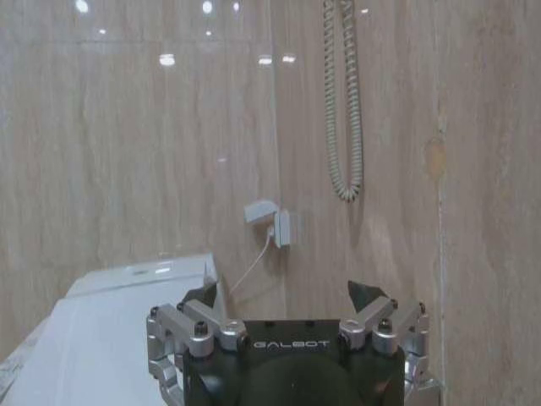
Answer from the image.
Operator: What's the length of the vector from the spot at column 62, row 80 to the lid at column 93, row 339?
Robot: Close to 71.2 cm.
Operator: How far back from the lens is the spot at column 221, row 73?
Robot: It's about 104.0 cm away.
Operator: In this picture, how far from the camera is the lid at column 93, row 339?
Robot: It's 65.7 cm away.
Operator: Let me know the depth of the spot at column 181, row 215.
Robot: Estimated at 100.2 cm.
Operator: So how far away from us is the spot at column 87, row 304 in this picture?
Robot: Approximately 68.2 cm.
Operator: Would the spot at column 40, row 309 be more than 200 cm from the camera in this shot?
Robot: no
